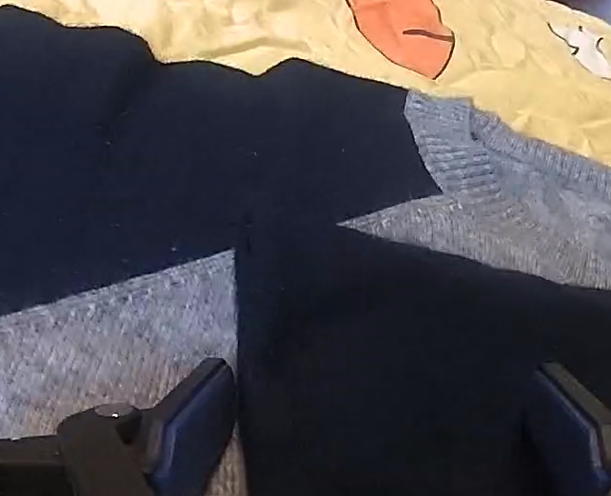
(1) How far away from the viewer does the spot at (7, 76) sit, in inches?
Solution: 8.0 inches
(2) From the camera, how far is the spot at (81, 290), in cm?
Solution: 16.0 centimeters
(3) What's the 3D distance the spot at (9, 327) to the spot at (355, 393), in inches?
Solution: 3.1 inches
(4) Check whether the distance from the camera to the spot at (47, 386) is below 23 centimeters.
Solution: yes
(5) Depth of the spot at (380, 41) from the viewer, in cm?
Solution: 33.6 centimeters
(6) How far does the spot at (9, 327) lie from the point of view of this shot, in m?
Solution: 0.145 meters
